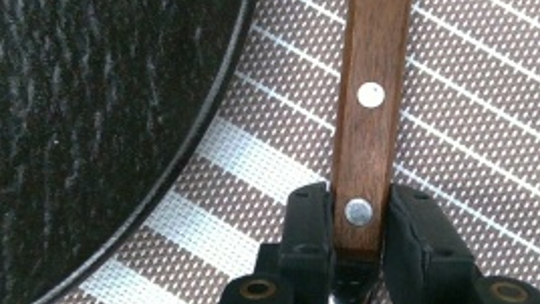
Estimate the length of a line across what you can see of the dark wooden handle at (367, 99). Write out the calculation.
Real span ~ 1.2 cm
Edge pixels: (340, 97), (400, 103)
Apparent span = sqrt((400 - 340)**2 + (103 - 97)**2) = 60 px
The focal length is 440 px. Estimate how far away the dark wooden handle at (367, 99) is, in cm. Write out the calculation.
Depth = focal length * real span / apparent span = 440 * 1.2 / 60 = 8.8 cm
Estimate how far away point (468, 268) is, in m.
0.069
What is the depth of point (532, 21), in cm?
11.6
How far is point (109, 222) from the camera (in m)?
0.093
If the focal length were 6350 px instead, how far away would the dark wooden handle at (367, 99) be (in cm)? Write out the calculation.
Depth = focal length * real span / apparent span = 6350 * 1.2 / 60 = 127.0 cm
